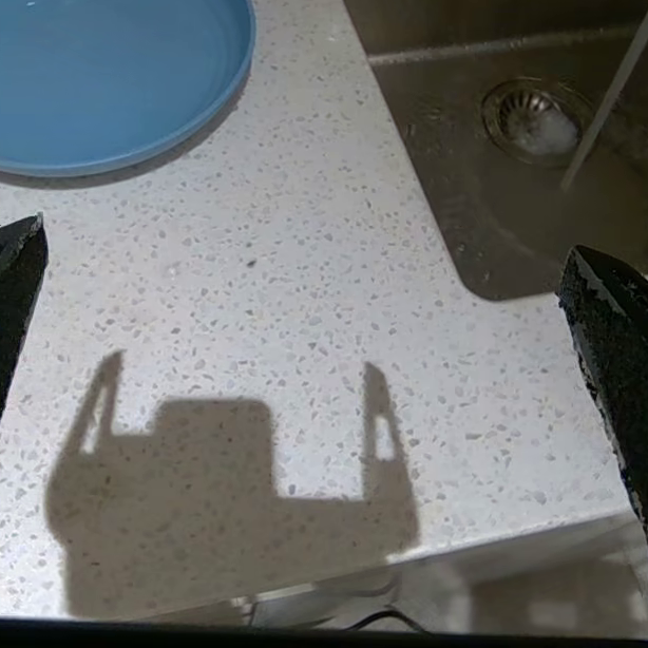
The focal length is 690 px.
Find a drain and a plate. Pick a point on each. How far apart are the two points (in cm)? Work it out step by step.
Drain: pixel (535, 111), depth ~ 71.1 cm
Plate: pixel (71, 42), depth ~ 40.4 cm
Offset across the image ~ 40.6 cm
Depth offset = 71.1 - 40.4 = 30.7 cm
Straight-line distance = sqrt(offset across the image**2 + depth offset**2) = sqrt(40.6**2 + 30.7**2) = 50.9 cm
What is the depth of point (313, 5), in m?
0.437
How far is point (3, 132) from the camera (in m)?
0.366
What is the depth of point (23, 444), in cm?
28.5
